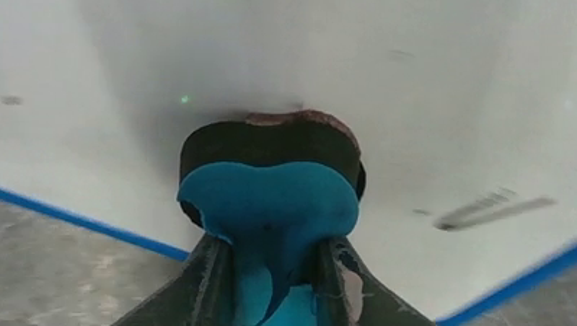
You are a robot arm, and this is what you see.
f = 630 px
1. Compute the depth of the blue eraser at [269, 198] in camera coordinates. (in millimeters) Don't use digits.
one hundred twenty-four millimetres
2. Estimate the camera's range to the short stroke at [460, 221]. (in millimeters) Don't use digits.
one hundred fifty millimetres
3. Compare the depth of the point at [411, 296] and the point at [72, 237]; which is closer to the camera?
the point at [411, 296]
